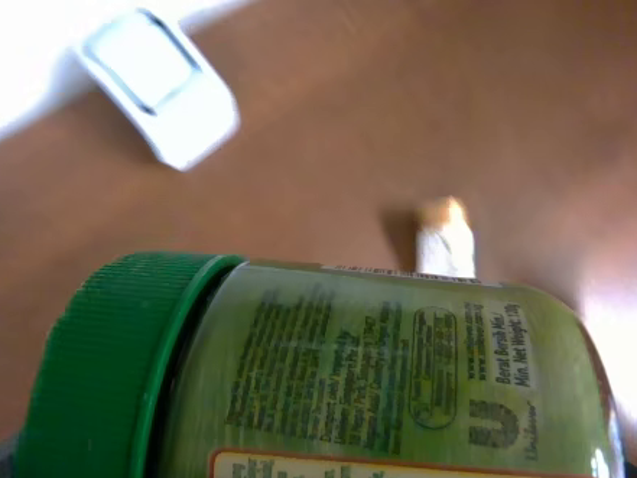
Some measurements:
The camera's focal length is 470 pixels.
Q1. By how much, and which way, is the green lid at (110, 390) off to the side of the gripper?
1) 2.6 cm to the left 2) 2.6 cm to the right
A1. 1)

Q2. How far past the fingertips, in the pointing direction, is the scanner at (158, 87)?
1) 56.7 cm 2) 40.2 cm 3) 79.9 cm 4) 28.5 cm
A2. 2)

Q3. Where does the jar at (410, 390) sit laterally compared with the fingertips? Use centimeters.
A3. 1.7 cm to the right.

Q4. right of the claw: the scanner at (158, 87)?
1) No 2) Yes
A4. 1)

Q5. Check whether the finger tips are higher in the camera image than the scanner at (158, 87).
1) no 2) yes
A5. 1)

